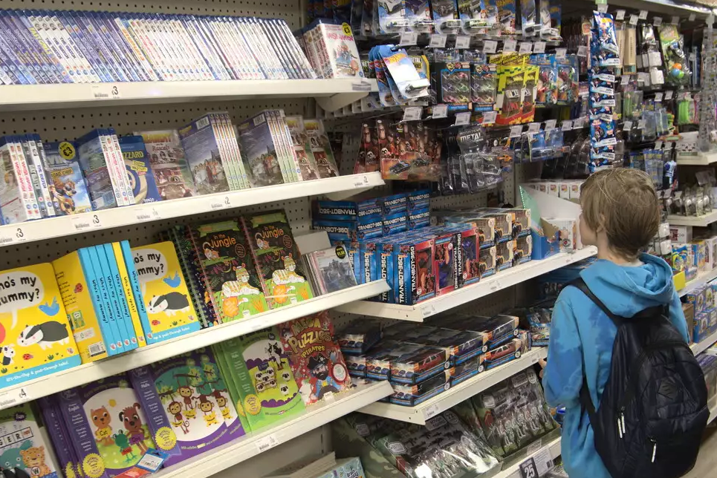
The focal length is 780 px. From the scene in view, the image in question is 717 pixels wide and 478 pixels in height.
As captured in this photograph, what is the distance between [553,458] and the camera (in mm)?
3271

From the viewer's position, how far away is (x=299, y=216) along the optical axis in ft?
9.29

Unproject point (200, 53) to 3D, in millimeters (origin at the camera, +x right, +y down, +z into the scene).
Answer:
(-430, -508, 2200)

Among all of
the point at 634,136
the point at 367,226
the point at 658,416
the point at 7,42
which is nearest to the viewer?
the point at 7,42

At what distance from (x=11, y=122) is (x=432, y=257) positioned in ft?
4.50

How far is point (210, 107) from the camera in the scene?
2547mm

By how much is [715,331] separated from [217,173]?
3.73m

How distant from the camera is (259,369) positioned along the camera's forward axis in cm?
247

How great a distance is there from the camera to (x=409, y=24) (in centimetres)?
267

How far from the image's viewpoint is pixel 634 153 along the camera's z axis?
4.23 metres

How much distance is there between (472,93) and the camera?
289 centimetres

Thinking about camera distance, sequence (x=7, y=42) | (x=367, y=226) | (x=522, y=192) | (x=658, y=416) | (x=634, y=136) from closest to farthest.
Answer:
(x=7, y=42) → (x=658, y=416) → (x=367, y=226) → (x=522, y=192) → (x=634, y=136)

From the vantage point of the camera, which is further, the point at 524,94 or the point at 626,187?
the point at 524,94

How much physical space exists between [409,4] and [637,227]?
3.57ft

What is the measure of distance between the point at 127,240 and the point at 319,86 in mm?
725

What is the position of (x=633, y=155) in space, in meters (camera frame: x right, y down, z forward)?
(1.49, -0.45, 4.20)

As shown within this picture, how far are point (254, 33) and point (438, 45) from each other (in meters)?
0.73

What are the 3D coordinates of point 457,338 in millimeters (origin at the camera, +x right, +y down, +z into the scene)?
(382, 386, 2978)

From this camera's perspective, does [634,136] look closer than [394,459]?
No

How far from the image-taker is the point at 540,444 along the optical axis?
3.30m

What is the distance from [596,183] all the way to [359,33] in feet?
3.08

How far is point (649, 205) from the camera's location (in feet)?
7.81

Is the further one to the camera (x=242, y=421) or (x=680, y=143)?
(x=680, y=143)
